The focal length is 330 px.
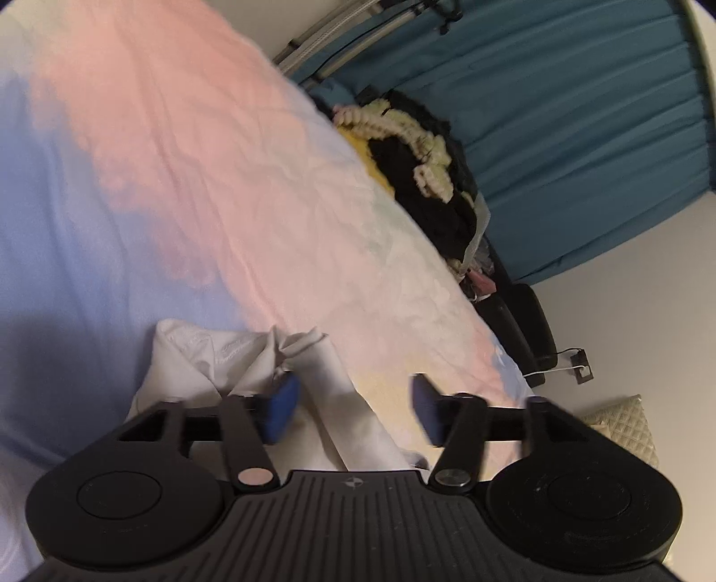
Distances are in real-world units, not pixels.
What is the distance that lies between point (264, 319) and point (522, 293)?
1.854m

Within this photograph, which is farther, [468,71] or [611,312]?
[611,312]

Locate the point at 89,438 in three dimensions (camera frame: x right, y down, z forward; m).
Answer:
(-0.114, 0.059, 0.102)

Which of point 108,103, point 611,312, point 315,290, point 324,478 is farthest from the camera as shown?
point 611,312

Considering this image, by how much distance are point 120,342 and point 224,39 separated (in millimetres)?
357

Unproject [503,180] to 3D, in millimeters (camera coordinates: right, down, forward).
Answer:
(721, -580, 1440)

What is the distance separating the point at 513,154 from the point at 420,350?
53.12 inches

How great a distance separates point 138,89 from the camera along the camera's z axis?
7.03 inches

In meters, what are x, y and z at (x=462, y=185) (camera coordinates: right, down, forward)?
(0.409, -0.436, 1.177)

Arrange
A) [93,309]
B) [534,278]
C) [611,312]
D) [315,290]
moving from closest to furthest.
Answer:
1. [93,309]
2. [315,290]
3. [611,312]
4. [534,278]

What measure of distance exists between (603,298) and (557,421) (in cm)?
191.3

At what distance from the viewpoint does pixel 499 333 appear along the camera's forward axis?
1143 millimetres

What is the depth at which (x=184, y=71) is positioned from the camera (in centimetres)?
22.4

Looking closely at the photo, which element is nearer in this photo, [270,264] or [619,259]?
[270,264]

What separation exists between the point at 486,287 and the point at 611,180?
0.941 metres

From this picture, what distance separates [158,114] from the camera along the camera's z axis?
0.192 metres

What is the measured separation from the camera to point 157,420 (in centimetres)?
8.2

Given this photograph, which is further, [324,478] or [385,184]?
[385,184]

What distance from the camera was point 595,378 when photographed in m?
1.288

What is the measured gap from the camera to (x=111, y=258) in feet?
0.467

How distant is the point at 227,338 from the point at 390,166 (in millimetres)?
1031

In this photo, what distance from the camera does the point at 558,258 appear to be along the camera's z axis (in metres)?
1.733

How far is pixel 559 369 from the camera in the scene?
4.798 feet
